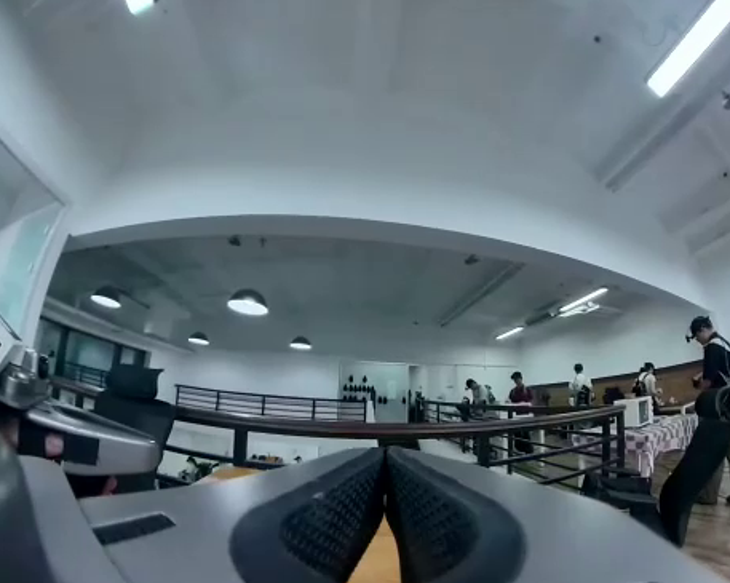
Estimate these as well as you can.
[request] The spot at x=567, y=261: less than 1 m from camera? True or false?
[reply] False
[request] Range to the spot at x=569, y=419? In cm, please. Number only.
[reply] 111.6
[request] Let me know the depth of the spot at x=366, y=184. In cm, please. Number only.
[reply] 172.8
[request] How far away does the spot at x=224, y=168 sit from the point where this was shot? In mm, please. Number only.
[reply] 1760
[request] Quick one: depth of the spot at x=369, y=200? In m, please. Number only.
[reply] 1.671
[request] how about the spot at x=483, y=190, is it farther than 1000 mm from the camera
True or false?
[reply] True
